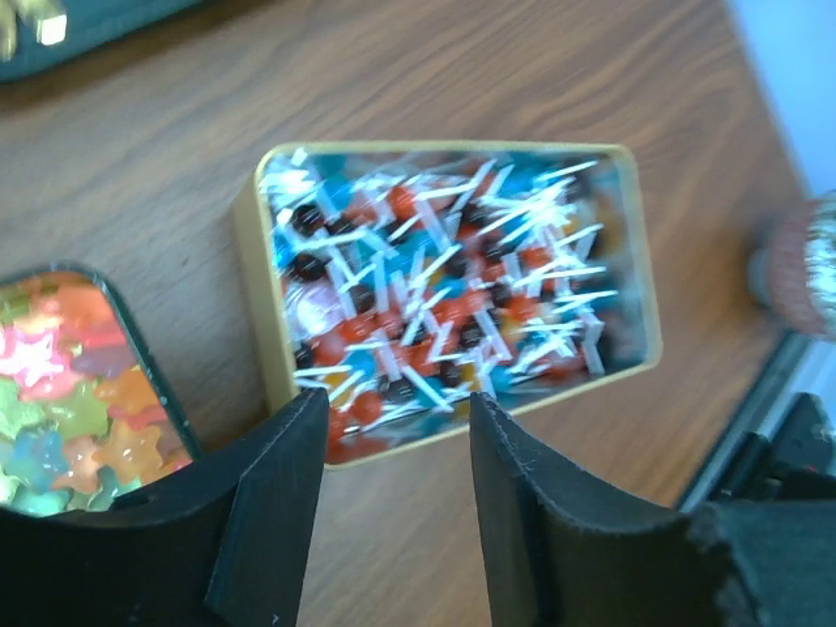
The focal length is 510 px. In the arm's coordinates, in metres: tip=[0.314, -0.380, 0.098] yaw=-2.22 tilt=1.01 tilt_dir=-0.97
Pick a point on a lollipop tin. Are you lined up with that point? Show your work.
Lollipop tin: pixel (422, 274)
Going straight down, the gripper lands at: (313, 388)
Gap right in the picture ≈ 0.046 m
Gap up in the picture ≈ 0.052 m
Picture right, in the arm's axes = (cos(yaw), sin(yaw)) = (cos(-2.22), sin(-2.22)) = (-0.605, -0.797)
Picture up, in the arm's axes = (-sin(yaw), cos(yaw)) = (0.797, -0.605)
Move = gap right · picture right + gap up · picture up = 0.046 · (-0.605, -0.797) + 0.052 · (0.797, -0.605) = (0.014, -0.068) m
Target = tip + move = (0.314, -0.380) + (0.014, -0.068) = (0.328, -0.448) m
Length of the move = √(0.014² + (-0.068)²) = 0.069 m
Lined up (within 0.02 m)? 0.069 ≥ 0.02, so no
